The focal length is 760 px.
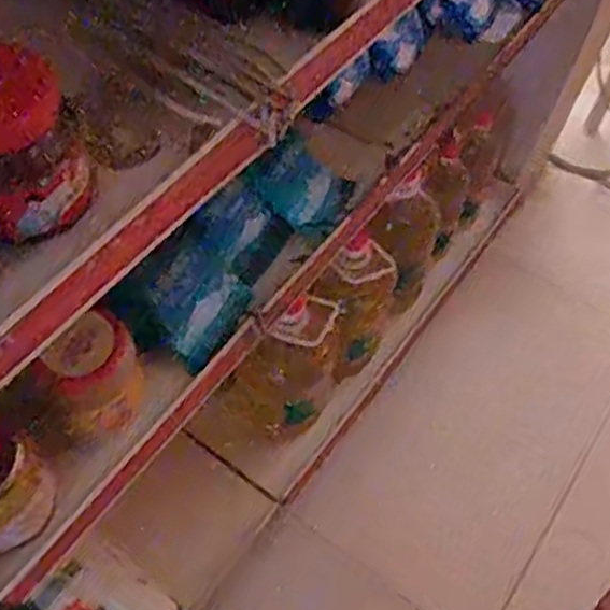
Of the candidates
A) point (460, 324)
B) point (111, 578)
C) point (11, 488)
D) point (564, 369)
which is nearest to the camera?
point (11, 488)

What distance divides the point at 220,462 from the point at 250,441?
0.205 ft

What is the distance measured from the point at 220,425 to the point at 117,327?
0.65 m

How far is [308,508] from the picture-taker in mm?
1372

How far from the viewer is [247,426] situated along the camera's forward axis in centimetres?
133.3

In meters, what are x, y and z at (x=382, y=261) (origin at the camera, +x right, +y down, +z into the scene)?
(0.123, -0.069, 1.217)

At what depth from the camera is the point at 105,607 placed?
1.08m

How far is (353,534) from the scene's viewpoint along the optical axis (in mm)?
1404

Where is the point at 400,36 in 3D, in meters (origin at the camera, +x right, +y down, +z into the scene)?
(0.129, -0.363, 1.021)

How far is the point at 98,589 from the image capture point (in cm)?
107.4

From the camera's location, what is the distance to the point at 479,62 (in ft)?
4.11

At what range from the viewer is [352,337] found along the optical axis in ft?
4.23

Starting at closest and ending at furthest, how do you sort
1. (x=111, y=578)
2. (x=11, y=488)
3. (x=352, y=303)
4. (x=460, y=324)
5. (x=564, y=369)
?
(x=11, y=488) < (x=111, y=578) < (x=352, y=303) < (x=460, y=324) < (x=564, y=369)

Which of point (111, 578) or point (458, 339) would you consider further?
point (458, 339)

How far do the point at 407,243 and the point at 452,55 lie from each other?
314 mm

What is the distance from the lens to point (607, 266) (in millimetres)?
1743

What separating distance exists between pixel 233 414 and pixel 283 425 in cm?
8.9

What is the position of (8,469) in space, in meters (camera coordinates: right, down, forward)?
(-0.255, 0.141, 0.657)

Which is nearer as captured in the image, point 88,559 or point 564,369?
point 88,559

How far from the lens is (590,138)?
211.3 centimetres

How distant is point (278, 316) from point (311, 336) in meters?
0.06

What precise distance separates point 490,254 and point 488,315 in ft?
0.42

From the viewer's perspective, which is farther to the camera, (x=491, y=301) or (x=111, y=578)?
(x=491, y=301)
